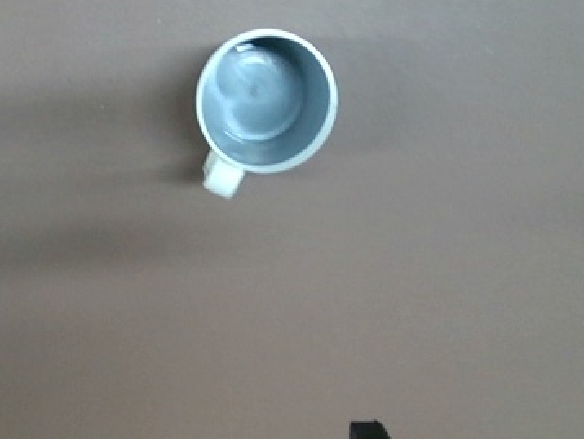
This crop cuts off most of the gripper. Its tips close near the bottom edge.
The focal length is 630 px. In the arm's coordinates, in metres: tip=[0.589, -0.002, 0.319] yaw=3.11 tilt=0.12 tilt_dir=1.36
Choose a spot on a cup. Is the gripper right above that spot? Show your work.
Cup: pixel (266, 93)
Spot straight below the gripper: (198, 184)
Error right in the picture ≈ 0.051 m
Error up in the picture ≈ 0.067 m
Picture right, in the arm's axes = (cos(yaw), sin(yaw)) = (cos(3.11), sin(3.11)) = (-1.000, 0.032)
Picture up, in the arm's axes = (-sin(yaw), cos(yaw)) = (-0.032, -1.000)
Move = error right × picture right + error up × picture up = 0.051 × (-1.000, 0.032) + 0.067 × (-0.032, -1.000) = (-0.053, -0.065) m
New position = tip + move = (0.589, -0.002) + (-0.053, -0.065) = (0.536, -0.067) m
Distance to move = √((-0.053)² + (-0.065)²) = 0.084 m
Lined up (within 0.02 m)? 0.084 ≥ 0.02, so no
